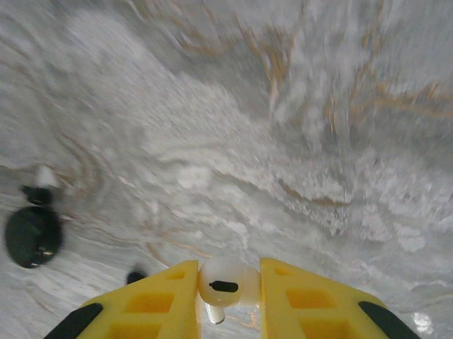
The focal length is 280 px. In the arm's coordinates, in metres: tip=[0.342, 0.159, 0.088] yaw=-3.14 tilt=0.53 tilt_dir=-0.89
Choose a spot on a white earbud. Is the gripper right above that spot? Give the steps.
White earbud: pixel (228, 282)
Where the gripper would land: (230, 274)
Error right in the picture: about 0.004 m
Error up in the picture: about 0.003 m
Picture right, in the arm's axes = (cos(yaw), sin(yaw)) = (cos(-3.14), sin(-3.14)) = (-1.000, -0.002)
Picture up, in the arm's axes = (-sin(yaw), cos(yaw)) = (0.002, -1.000)
Move = error right * picture right + error up * picture up = 0.004 * (-1.000, -0.002) + 0.003 * (0.002, -1.000) = (-0.004, -0.003) m
New position = tip + move = (0.342, 0.159) + (-0.004, -0.003) = (0.338, 0.156) m
Length of the move = sqrt((-0.004)^2 + (-0.003)^2) = 0.005 m
Lined up (within 0.02 m)? 0.005 < 0.02, so yes
